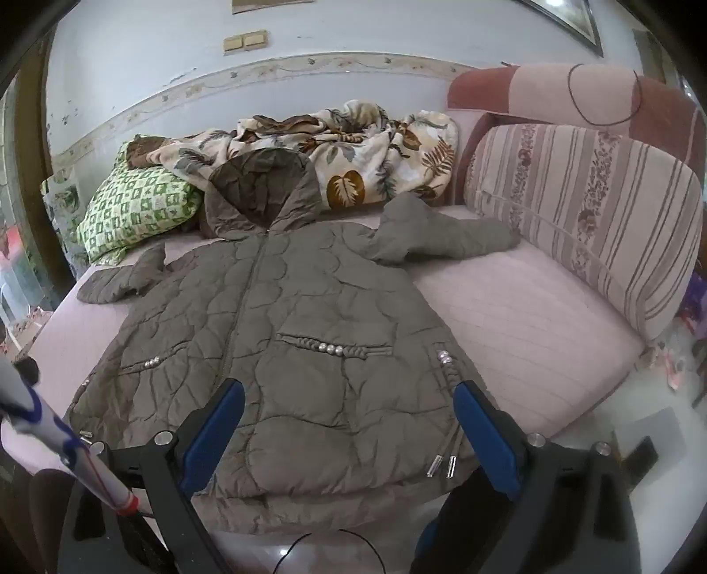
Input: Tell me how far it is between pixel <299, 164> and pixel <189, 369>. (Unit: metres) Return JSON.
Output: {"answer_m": 0.546}
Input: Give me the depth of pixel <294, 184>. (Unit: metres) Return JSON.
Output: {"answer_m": 0.630}
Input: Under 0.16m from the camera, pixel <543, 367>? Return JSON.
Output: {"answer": false}
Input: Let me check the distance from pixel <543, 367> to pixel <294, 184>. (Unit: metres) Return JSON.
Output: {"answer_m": 0.651}
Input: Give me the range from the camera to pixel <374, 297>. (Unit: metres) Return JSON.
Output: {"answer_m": 0.368}
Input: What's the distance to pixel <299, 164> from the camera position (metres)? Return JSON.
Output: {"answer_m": 0.608}
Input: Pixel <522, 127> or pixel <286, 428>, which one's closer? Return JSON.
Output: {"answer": "pixel <286, 428>"}
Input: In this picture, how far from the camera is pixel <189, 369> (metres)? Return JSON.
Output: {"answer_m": 0.272}
